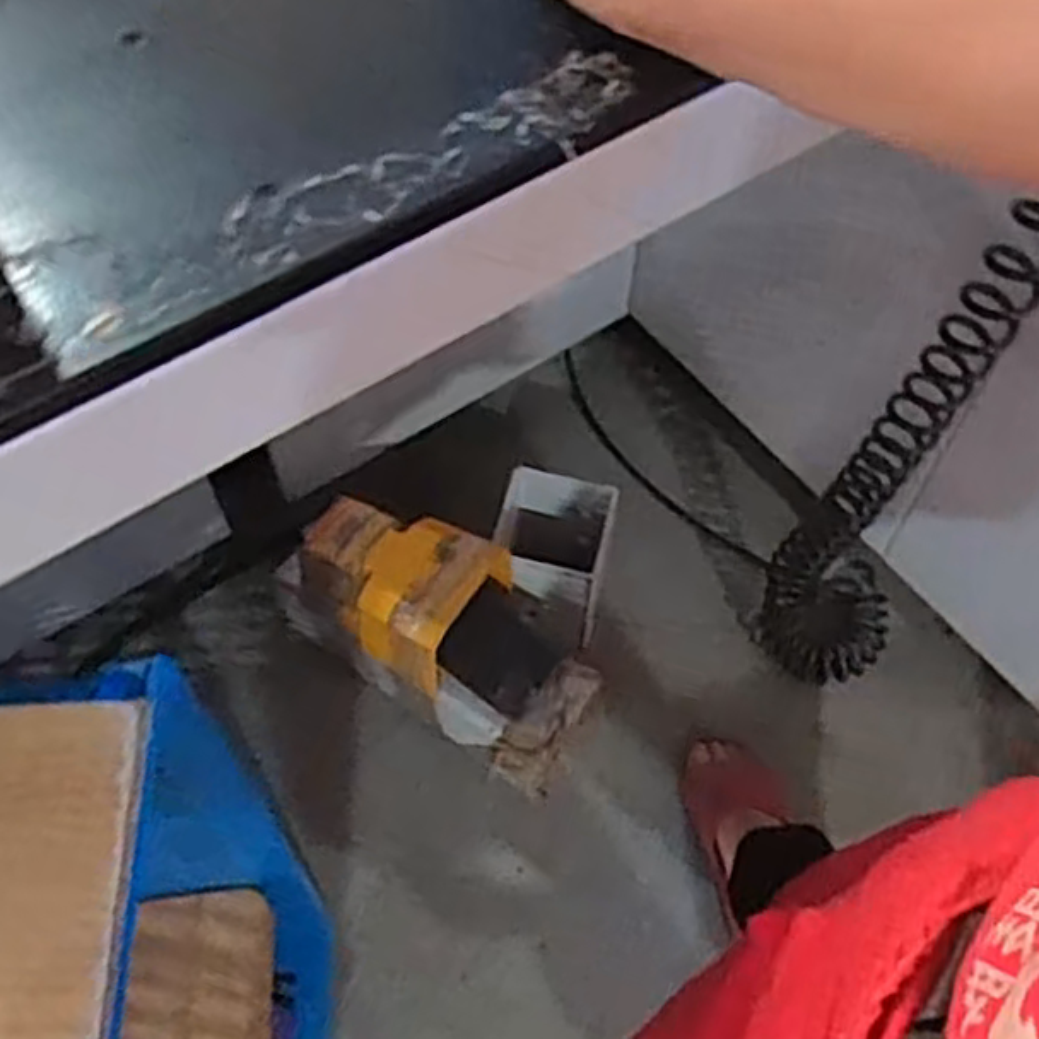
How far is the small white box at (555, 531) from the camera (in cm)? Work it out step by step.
Edges: (568, 475), (540, 597)
Physical span ≈ 14.6 cm
Span in pixels = √((568 - 540)² + (597 - 475)²) = 125 px
Focal length ≈ 1090 px
Depth = focal length · physical span / span in pixels = 1090 · 14.6 / 125 = 127.3 cm
